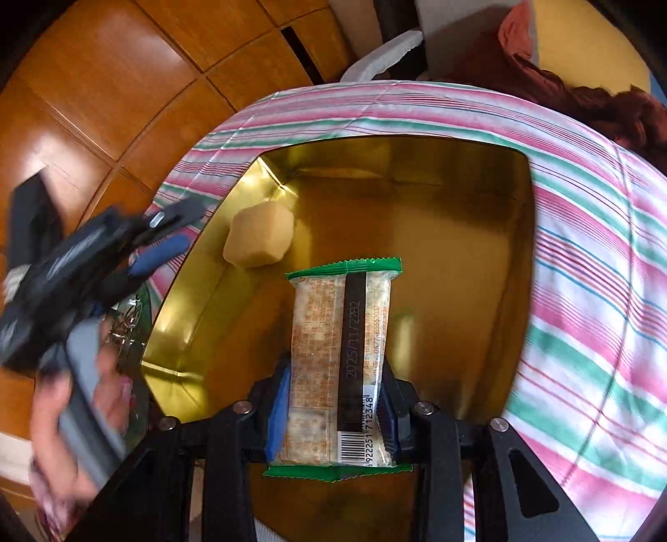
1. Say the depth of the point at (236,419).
0.07 metres.
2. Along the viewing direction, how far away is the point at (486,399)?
0.12 metres.
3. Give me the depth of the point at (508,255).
0.15 metres.
